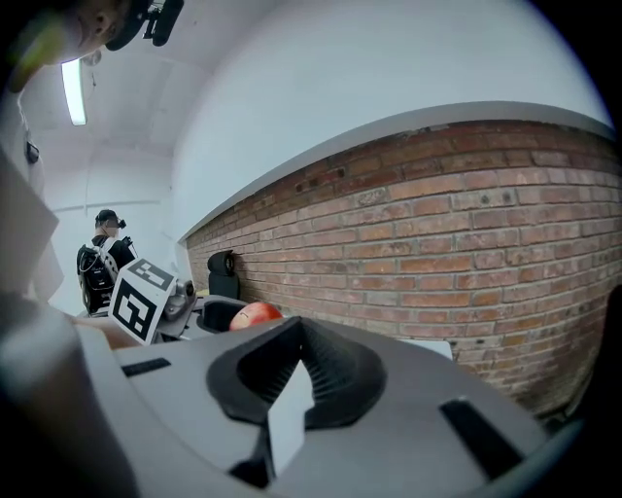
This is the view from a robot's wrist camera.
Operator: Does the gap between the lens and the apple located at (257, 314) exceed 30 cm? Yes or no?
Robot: no
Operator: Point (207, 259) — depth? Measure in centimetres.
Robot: It's 134.9 cm away.
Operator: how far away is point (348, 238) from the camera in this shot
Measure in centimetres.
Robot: Looks like 51.1 cm.
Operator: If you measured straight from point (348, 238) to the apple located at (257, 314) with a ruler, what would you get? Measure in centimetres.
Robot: That's roughly 41.1 cm.
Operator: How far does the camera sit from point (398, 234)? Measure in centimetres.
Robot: Close to 41.4 cm.
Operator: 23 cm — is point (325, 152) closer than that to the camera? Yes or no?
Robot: no
